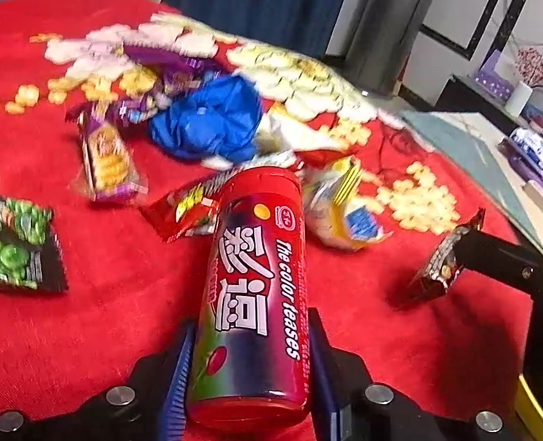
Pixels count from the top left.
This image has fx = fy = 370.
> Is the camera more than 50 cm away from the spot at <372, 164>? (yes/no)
No
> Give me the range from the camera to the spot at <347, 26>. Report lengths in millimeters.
Looking through the camera, the spot at <347, 26> is about 2248 mm away.
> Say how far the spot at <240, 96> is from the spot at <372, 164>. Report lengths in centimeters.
Taking depth into account, the spot at <240, 96> and the spot at <372, 164> are 12.3 cm apart.
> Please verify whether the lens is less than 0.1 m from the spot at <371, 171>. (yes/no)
No
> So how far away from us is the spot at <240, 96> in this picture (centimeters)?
Measured from the camera, the spot at <240, 96> is 24.6 cm away.
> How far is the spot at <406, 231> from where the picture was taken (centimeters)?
The z-distance from the camera to the spot at <406, 231> is 23.2 cm.
